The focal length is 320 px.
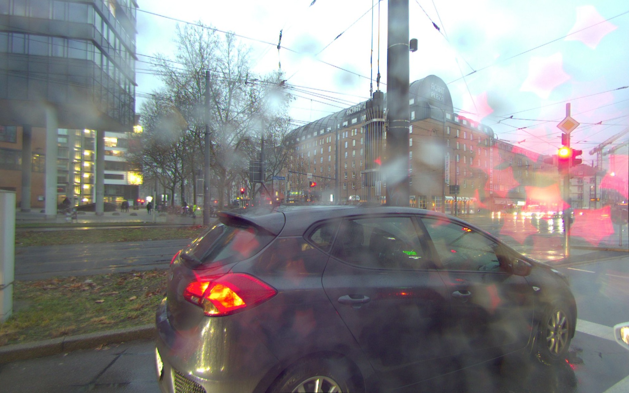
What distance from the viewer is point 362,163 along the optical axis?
6.44m

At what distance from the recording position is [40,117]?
34669 mm

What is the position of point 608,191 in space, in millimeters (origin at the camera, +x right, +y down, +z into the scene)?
(8668, -219, 9584)

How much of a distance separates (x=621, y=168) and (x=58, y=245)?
59.8 ft

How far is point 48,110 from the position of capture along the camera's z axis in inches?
1125

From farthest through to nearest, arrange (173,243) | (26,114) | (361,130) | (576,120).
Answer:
(26,114), (173,243), (576,120), (361,130)

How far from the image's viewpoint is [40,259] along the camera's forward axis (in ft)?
28.4

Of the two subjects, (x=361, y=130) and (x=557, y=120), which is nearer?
(x=361, y=130)

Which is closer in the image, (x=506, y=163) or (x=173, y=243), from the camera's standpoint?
(x=506, y=163)

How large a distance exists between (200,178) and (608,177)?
754 inches

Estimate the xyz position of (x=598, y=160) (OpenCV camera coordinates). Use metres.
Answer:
(8.46, -1.10, 9.70)

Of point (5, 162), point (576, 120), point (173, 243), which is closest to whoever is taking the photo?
point (576, 120)

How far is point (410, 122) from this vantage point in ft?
20.4

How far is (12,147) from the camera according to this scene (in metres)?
53.1

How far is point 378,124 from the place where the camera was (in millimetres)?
6123

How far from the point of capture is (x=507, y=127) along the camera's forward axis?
1087 cm

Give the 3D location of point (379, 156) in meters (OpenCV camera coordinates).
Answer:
(1.20, -0.77, 6.12)

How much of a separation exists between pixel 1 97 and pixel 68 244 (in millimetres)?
26601

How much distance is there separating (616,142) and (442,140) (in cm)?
6408

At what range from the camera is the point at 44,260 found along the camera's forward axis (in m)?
8.60

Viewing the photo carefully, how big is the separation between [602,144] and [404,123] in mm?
7587

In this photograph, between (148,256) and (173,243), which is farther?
(173,243)

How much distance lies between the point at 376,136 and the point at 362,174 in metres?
0.75
